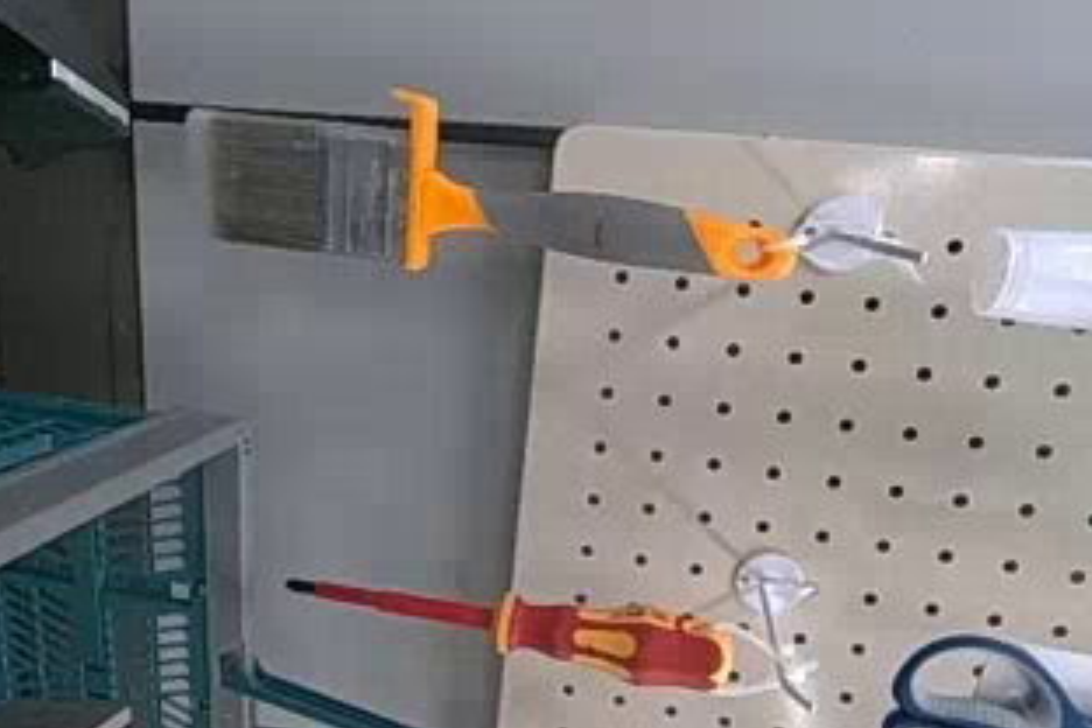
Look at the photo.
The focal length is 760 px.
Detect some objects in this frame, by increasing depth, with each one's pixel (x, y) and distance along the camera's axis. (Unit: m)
- paint brush: [274, 180]; 0.296 m
- red and yellow screwdriver: [638, 645]; 0.310 m
- white plastic hook: [838, 236]; 0.321 m
- white plastic hook: [771, 586]; 0.387 m

